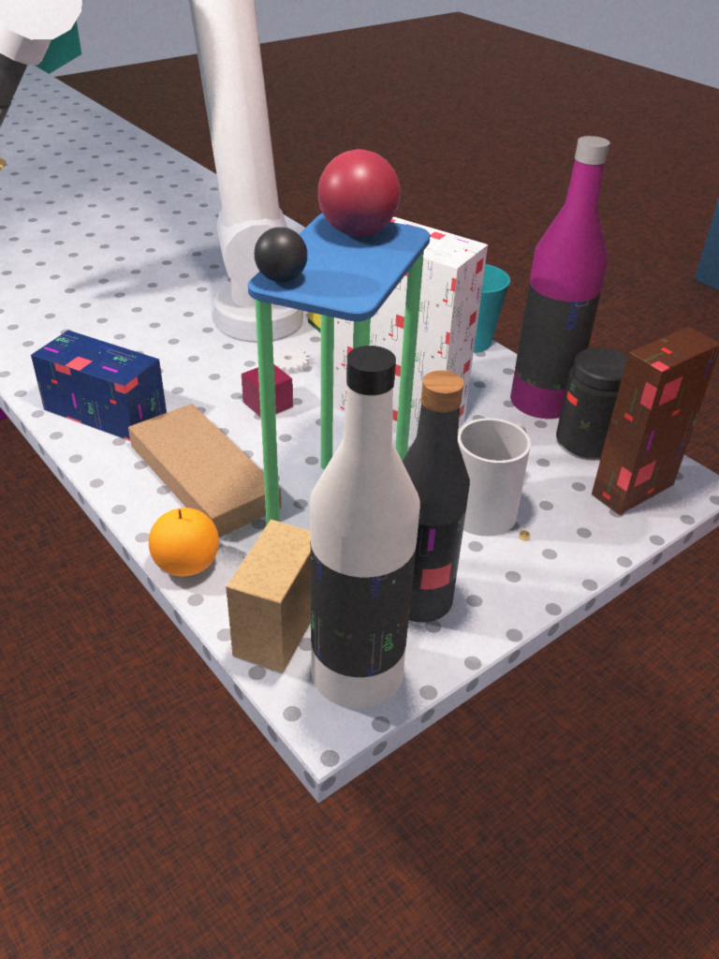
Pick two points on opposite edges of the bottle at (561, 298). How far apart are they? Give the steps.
Real size ≈ 30.5 cm
Endpoints: (535, 417), (597, 137)
Apparent size = √((597 - 535)² + (417 - 137)²) = 287 px
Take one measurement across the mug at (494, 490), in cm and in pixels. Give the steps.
Real size ≈ 11.2 cm
Endpoints: (494, 419), (494, 535)
Apparent size = 535 - 419 = 116 px
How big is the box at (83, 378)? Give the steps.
Real size ≈ 14.5 cm
Endpoints: (33, 362), (164, 406)
Apparent size = √((164 - 33)² + (406 - 362)²) = 138 px
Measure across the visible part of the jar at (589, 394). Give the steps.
Real size ≈ 11.5 cm
Endpoints: (574, 453), (602, 347)
Apparent size = √((602 - 574)² + (453 - 347)²) = 110 px
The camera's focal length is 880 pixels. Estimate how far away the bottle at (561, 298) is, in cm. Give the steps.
Distance from the camera = focal length · real size / apparent size = 880 · 30.5 / 287 = 93.5 cm
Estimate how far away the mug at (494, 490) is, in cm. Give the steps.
Distance from the camera = focal length · real size / apparent size = 880 · 11.2 / 116 = 85.0 cm
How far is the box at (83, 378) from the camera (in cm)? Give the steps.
Distance from the camera = focal length · real size / apparent size = 880 · 14.5 / 138 = 92.5 cm
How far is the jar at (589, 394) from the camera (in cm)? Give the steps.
Distance from the camera = focal length · real size / apparent size = 880 · 11.5 / 110 = 92.0 cm
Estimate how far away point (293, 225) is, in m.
1.389
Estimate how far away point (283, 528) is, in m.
0.728
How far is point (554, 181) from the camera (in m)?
3.857
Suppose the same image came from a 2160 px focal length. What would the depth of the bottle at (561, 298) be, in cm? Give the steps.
Distance from the camera = focal length · real size / apparent size = 2160 · 30.5 / 287 = 229.5 cm
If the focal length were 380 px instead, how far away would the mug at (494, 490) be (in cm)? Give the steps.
Distance from the camera = focal length · real size / apparent size = 380 · 11.2 / 116 = 36.7 cm
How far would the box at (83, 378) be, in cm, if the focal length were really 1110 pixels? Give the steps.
Distance from the camera = focal length · real size / apparent size = 1110 · 14.5 / 138 = 116.6 cm
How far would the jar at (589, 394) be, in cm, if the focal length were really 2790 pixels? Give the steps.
Distance from the camera = focal length · real size / apparent size = 2790 · 11.5 / 110 = 291.7 cm
